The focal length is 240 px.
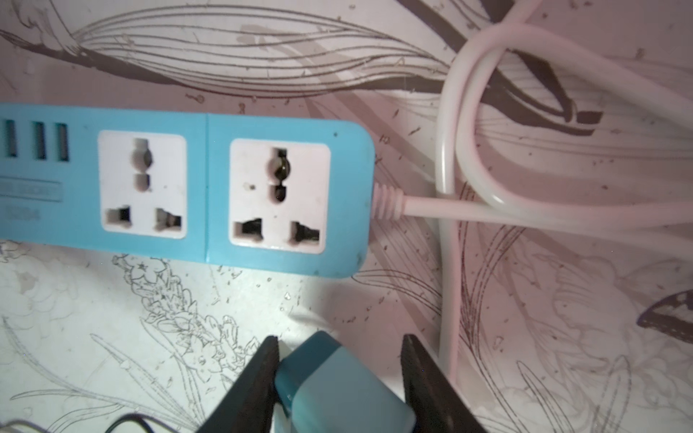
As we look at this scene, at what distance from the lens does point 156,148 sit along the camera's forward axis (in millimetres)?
84

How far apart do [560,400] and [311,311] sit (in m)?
0.12

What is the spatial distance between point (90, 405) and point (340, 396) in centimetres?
15.9

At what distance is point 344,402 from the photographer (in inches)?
3.06

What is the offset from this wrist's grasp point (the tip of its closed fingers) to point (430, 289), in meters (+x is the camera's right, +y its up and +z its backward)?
(0.040, 0.018, -0.015)

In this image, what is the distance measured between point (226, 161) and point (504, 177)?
108 mm

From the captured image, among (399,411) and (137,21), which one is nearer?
(399,411)

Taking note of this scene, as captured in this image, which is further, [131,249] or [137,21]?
[137,21]

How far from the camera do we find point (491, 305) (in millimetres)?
108

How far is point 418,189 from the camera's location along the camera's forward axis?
0.11 m

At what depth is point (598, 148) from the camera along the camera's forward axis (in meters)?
0.10

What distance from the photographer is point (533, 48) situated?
3.62 inches

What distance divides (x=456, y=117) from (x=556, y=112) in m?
0.04

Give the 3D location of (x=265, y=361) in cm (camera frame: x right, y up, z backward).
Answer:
(-2.5, -4.6, -8.1)

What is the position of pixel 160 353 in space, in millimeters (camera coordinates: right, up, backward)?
(-95, -70, -129)

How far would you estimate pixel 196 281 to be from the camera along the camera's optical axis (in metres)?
0.12

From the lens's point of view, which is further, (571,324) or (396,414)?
(571,324)

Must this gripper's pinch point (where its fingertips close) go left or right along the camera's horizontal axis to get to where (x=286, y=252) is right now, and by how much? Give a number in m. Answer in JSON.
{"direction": "left", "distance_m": 0.019}

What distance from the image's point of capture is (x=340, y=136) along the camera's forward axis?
77 mm

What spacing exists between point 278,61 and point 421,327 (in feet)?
0.42

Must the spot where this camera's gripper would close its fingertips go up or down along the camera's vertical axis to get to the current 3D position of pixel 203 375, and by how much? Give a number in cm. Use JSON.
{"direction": "down", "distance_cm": 2.9}

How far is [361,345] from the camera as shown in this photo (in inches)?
4.58

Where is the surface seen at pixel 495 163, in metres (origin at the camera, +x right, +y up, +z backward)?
(0.065, 0.019, -0.101)

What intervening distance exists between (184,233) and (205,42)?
8.1 cm

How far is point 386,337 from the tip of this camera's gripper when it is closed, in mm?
29
